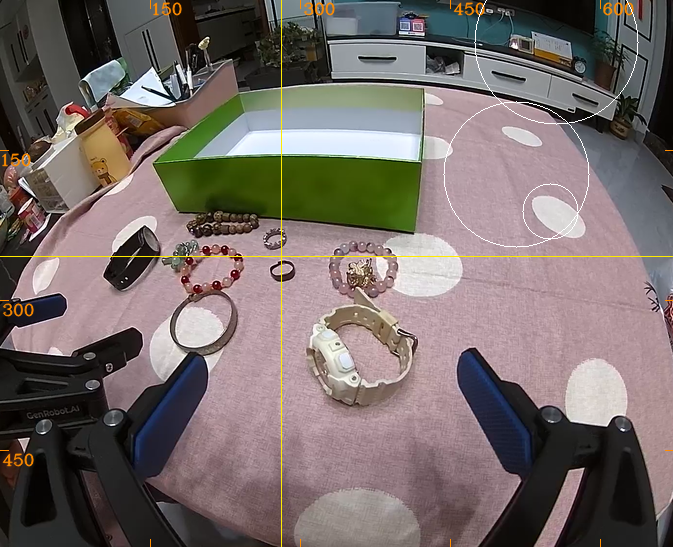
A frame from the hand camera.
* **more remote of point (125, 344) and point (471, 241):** Point (471, 241).
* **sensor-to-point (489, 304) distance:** 21.0 cm.
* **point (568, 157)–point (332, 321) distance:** 45.1 cm.
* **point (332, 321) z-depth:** 19.7 cm.
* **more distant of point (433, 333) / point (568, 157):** Point (568, 157).
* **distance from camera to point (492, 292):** 21.7 cm.
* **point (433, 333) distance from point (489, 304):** 5.4 cm.
